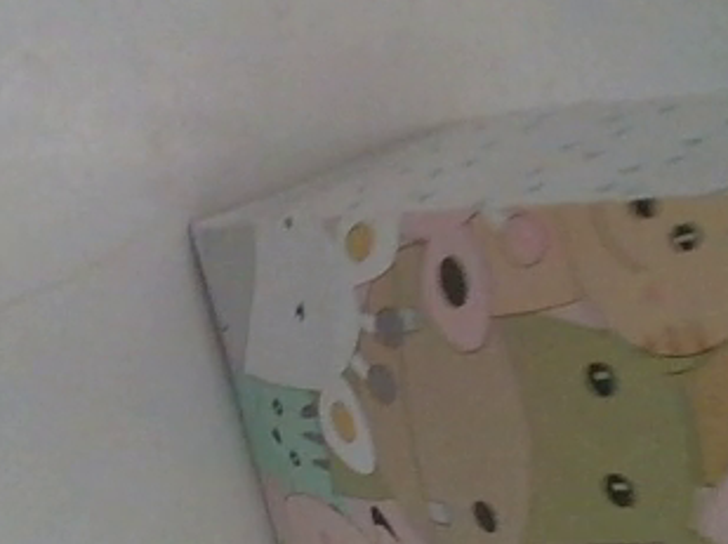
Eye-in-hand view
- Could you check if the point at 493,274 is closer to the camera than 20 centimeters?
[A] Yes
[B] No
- [A] Yes
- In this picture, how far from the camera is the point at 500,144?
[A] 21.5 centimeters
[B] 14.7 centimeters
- [A] 21.5 centimeters
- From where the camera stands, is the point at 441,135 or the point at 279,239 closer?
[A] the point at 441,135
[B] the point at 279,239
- [B] the point at 279,239
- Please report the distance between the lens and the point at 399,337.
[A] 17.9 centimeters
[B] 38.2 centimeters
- [A] 17.9 centimeters
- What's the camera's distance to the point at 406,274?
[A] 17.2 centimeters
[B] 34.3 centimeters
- [A] 17.2 centimeters
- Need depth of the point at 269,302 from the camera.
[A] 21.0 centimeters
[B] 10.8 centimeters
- [A] 21.0 centimeters
